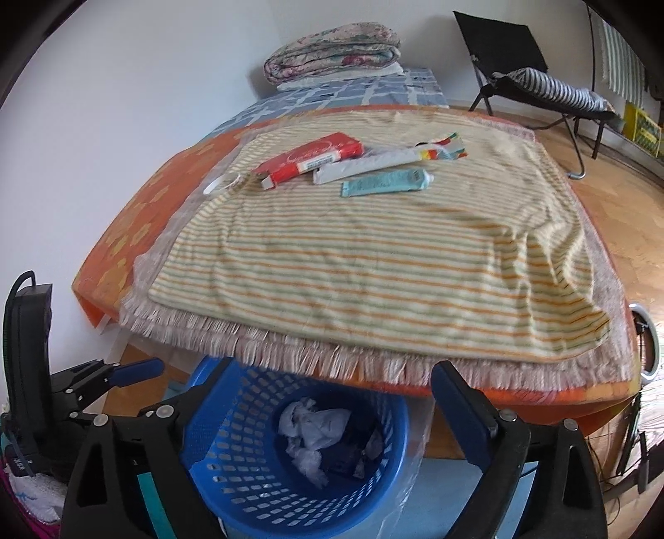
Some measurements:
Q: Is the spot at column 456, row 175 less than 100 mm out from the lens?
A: no
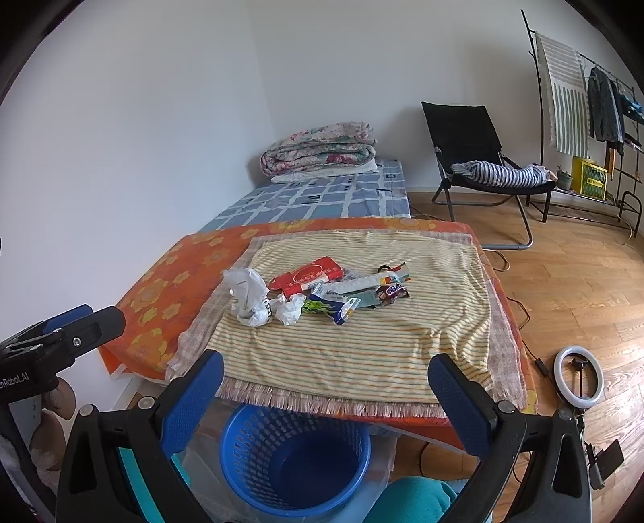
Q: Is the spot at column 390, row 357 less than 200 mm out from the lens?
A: no
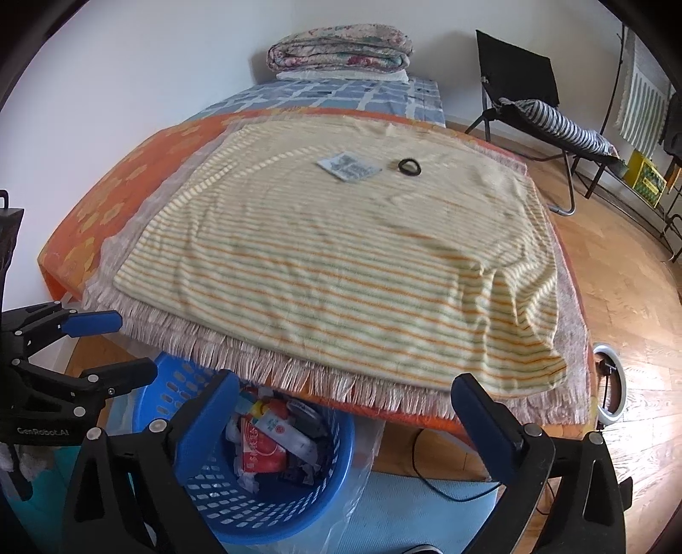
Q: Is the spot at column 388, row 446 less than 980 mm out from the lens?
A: yes
